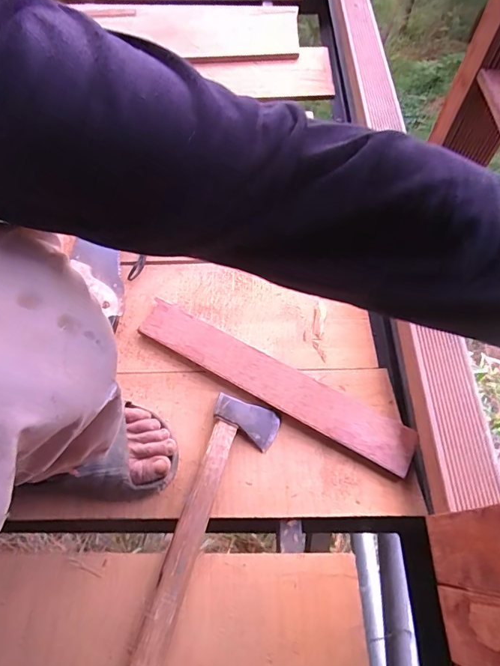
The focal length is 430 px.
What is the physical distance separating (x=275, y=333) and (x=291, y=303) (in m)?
0.056

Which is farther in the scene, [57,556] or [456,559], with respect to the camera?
[57,556]

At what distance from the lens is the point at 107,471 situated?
0.512 metres

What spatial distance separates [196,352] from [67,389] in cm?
41.9

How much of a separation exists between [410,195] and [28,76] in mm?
164

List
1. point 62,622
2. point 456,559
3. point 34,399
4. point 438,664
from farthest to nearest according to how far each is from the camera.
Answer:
point 438,664
point 62,622
point 456,559
point 34,399

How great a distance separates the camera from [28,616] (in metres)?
0.498

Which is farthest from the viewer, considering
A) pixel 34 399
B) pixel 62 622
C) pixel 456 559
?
pixel 62 622

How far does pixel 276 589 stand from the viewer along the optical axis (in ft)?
1.653

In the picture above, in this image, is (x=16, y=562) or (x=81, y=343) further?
(x=16, y=562)

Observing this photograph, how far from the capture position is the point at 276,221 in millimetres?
196

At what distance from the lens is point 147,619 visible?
473mm

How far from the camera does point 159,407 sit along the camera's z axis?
60.2 cm

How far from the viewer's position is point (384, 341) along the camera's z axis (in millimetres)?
623

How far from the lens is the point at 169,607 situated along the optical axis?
0.479 meters

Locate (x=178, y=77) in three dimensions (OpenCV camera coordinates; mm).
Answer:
(-30, -105, 168)

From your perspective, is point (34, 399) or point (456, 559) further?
point (456, 559)

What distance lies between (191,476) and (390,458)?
25.2 cm

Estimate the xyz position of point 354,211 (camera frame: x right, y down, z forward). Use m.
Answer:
(0.049, -0.057, 0.198)

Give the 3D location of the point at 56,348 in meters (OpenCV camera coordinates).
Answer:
(-0.090, 0.007, 0.198)

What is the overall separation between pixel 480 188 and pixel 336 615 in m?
0.481

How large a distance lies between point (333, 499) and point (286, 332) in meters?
0.236

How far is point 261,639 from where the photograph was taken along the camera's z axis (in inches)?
18.99
